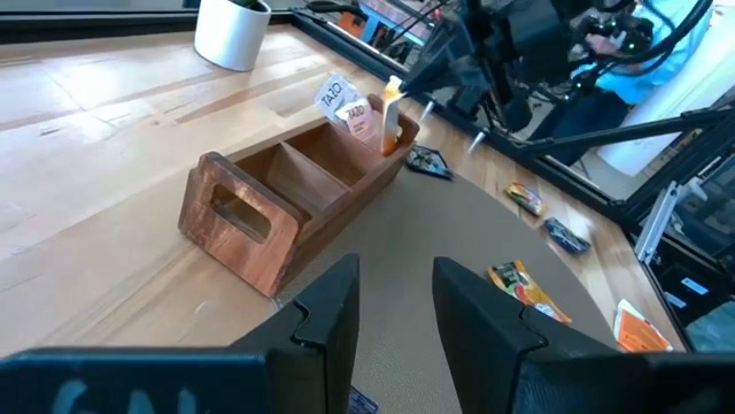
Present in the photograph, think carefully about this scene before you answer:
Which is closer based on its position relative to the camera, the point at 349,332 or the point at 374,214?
the point at 349,332

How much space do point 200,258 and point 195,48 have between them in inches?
12.55

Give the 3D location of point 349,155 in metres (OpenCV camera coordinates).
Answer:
(-0.019, -0.051, 0.349)

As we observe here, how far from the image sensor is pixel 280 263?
0.710 feet

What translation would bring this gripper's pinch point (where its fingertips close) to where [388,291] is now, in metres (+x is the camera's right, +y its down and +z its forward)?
(0.004, 0.043, 0.178)

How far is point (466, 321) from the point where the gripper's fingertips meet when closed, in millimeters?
31

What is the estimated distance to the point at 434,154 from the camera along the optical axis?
0.518 m

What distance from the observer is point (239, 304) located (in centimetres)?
22.2

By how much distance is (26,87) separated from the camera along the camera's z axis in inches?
10.72

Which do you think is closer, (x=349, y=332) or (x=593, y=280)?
(x=349, y=332)

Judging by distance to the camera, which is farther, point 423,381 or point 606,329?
point 606,329

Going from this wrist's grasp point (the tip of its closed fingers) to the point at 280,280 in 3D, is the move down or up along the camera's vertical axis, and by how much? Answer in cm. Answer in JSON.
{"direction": "down", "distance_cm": 2.3}

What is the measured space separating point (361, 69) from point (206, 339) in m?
0.599

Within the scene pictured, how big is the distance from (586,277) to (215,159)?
452 mm

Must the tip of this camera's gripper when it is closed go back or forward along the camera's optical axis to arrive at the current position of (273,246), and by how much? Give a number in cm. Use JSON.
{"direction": "forward", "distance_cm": 10.3}

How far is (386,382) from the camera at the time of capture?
8.91 inches

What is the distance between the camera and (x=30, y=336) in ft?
0.536

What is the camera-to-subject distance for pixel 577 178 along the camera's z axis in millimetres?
713

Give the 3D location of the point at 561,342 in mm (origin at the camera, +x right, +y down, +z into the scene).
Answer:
(31, 22, 61)

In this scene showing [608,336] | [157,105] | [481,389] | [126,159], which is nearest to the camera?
[481,389]

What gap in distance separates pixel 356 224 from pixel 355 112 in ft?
0.344

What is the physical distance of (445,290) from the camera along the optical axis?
0.307ft

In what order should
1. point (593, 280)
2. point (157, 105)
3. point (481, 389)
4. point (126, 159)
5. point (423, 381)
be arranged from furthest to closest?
point (593, 280), point (157, 105), point (126, 159), point (423, 381), point (481, 389)

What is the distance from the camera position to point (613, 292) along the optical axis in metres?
0.463

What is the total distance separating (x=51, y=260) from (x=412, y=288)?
0.760 feet

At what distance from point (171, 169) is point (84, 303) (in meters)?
0.123

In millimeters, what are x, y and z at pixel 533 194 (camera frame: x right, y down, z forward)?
(260, -24, 590)
